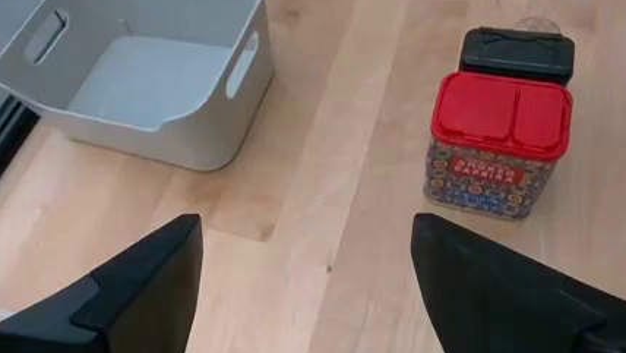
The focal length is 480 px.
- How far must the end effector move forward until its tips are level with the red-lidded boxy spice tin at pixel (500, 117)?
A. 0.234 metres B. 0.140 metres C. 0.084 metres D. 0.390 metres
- B. 0.140 metres
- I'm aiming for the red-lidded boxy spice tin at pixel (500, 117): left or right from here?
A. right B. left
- A. right
